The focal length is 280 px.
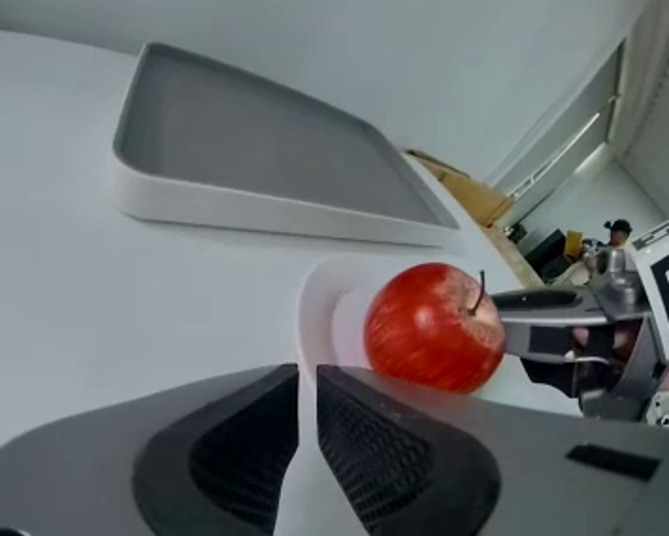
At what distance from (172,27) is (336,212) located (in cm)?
42.8

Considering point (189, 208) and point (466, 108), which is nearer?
point (189, 208)

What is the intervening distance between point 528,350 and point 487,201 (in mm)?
1701

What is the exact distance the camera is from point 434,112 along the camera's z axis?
787 millimetres

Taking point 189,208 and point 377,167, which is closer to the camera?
point 189,208

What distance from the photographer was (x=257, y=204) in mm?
179

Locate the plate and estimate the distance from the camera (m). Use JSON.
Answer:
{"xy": [330, 310], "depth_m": 0.187}

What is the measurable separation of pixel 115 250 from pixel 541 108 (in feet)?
5.42

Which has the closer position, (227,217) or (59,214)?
(59,214)

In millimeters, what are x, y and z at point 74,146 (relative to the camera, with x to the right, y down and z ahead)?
(-180, -81, 140)

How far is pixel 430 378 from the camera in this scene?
0.437 ft

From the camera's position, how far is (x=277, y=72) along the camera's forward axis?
0.47m

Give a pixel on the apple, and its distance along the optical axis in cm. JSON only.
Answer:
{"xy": [434, 329], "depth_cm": 13.2}

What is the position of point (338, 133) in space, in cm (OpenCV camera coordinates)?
(0.8, -19.9, 39.2)

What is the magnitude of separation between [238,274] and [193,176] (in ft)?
0.26

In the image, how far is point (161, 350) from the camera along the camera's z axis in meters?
0.11

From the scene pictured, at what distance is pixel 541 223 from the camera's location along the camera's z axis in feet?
13.13

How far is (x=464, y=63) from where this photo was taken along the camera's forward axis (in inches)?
25.82

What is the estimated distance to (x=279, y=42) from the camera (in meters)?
0.42
